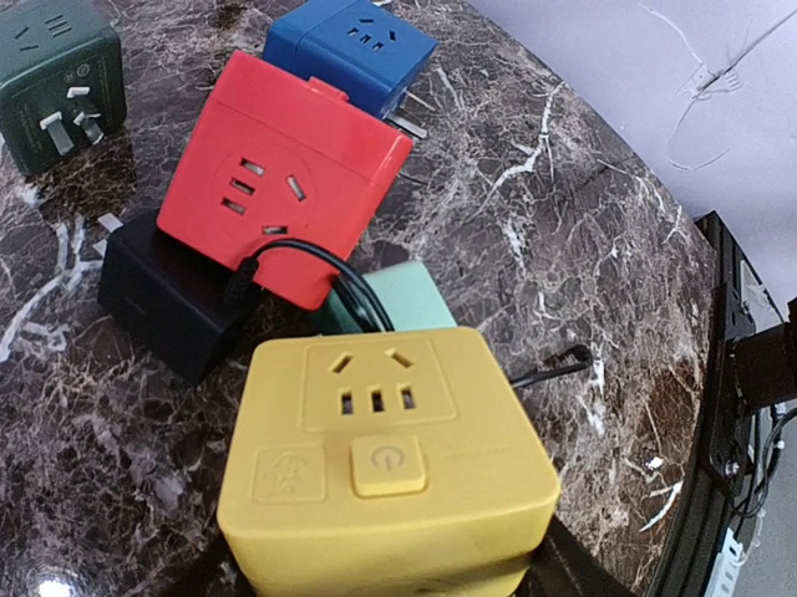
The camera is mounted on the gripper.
**Question:** With a reach of 8 cm from the fingertips, would the gripper be unable to touch the yellow plug block near (391, 473) without moving the arm?
**Answer:** No.

**Question:** When the green socket cube near (62, 83) is moved over to the yellow plug block near (391, 473), does it end up farther from the camera or closer to it?
**Answer:** Closer.

**Question:** From the camera's view, to reach the green socket cube near (62, 83), which way must the yellow plug block near (391, 473) travel horizontally?
**Answer:** Left.

